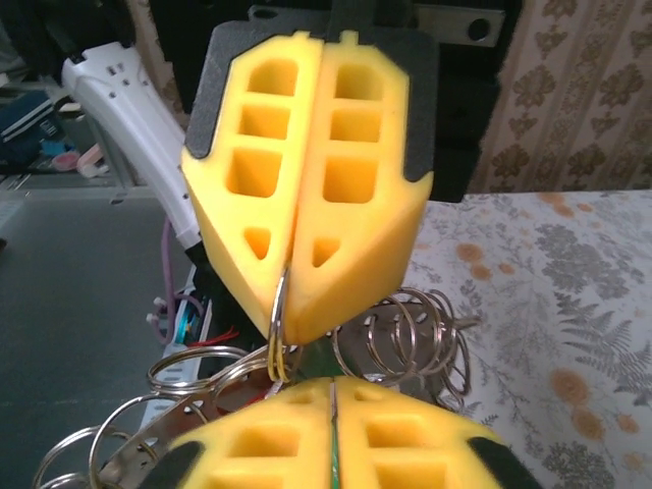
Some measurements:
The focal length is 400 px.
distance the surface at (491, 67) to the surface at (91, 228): 67.5 centimeters
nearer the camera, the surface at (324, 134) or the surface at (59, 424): the surface at (324, 134)
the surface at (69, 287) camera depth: 54.1 centimeters
